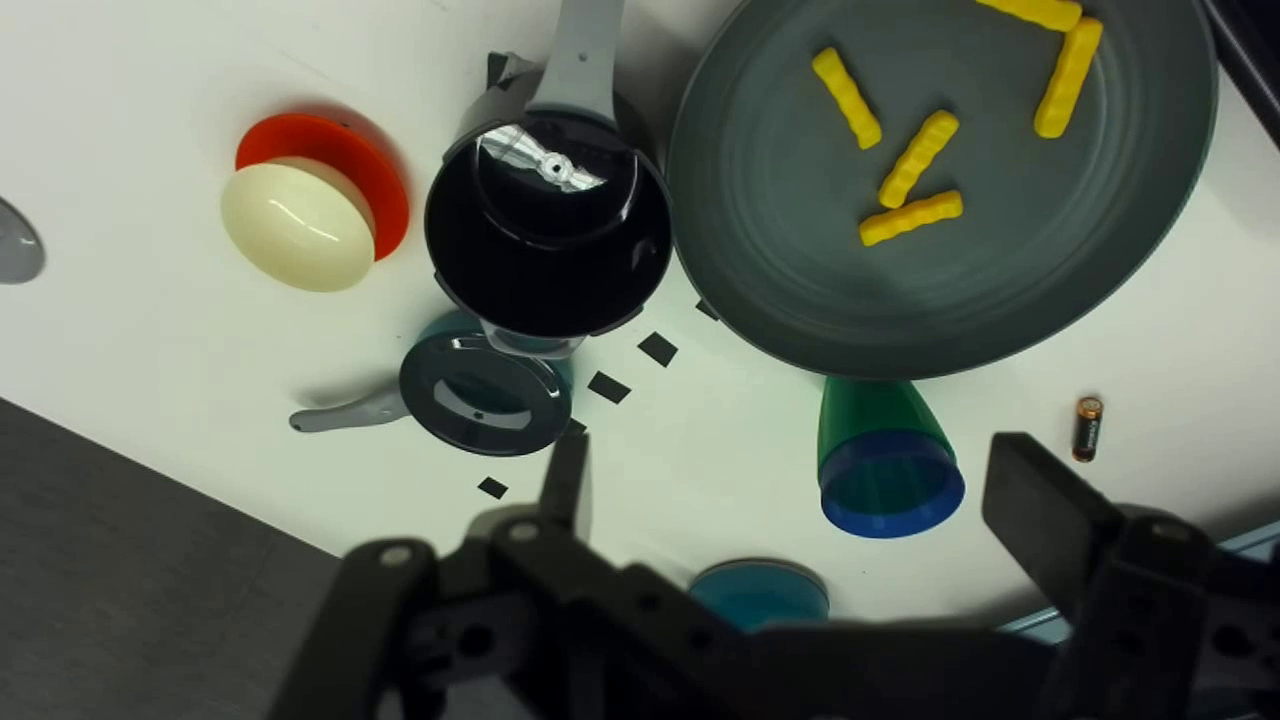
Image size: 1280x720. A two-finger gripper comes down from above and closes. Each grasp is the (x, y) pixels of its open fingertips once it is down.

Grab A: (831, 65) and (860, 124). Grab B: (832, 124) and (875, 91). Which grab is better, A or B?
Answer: B

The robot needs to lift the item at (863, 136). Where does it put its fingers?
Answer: [[815, 115], [878, 75]]

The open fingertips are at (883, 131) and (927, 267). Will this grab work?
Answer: No

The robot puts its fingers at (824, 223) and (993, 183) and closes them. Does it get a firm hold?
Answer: Yes

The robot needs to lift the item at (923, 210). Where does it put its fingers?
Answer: [[900, 249], [924, 88]]

